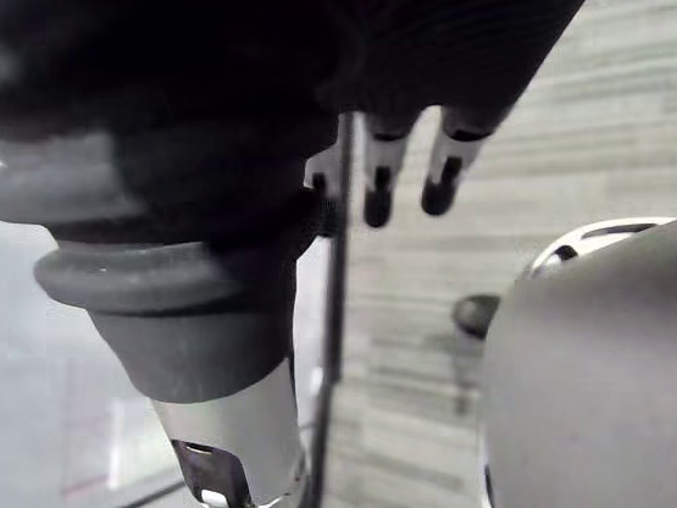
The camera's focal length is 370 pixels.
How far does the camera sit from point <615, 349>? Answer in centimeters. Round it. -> ~9 cm.
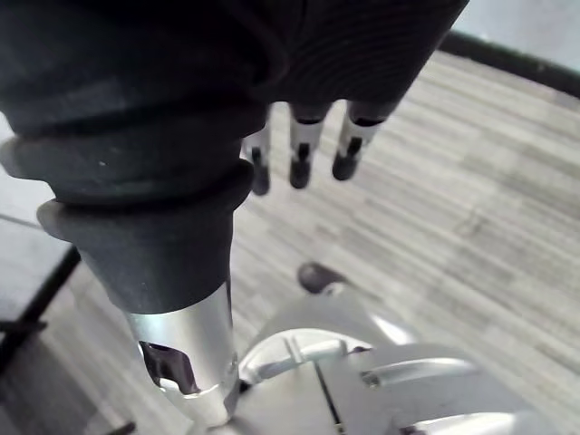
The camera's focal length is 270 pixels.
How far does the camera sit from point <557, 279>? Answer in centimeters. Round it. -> ~50 cm.
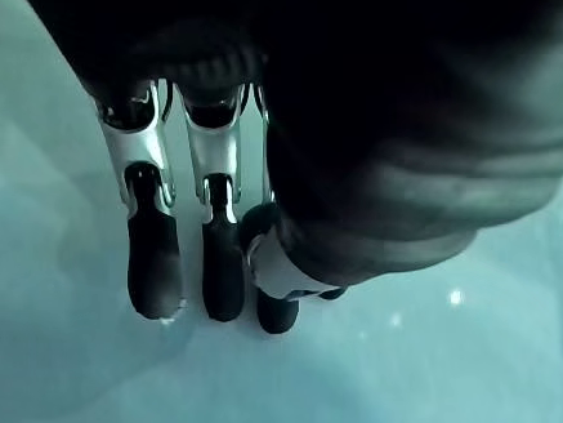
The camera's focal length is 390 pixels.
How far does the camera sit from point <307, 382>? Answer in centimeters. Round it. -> ~11 cm.
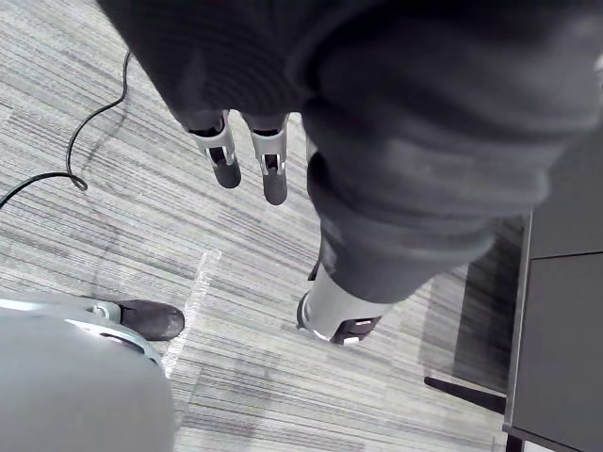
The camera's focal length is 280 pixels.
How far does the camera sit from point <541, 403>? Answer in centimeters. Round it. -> ~57 cm.
